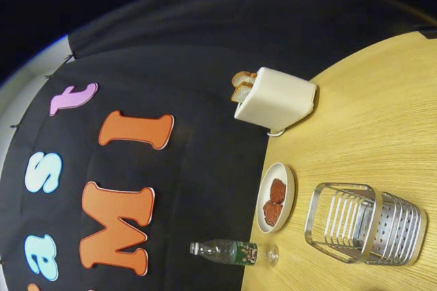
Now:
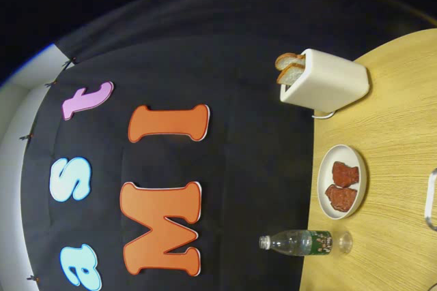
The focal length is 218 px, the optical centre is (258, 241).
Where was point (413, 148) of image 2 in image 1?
[336, 168]
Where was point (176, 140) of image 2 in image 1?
[139, 147]
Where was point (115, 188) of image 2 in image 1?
[79, 186]
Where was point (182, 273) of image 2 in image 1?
[130, 272]
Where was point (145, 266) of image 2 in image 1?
[97, 262]
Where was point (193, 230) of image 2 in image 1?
[143, 232]
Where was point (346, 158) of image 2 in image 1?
[282, 175]
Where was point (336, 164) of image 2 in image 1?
[274, 181]
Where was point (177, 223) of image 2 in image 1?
[129, 225]
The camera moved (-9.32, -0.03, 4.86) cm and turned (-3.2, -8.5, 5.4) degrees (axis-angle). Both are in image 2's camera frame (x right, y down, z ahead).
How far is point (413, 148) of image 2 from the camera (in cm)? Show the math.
Match in image 1: (336, 168)
Lens distortion: too large to triangulate
Estimated depth ≈ 27.4 cm
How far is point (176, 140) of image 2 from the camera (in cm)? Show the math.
Match in image 1: (139, 147)
Lens distortion: too large to triangulate
Estimated depth ≈ 62.9 cm
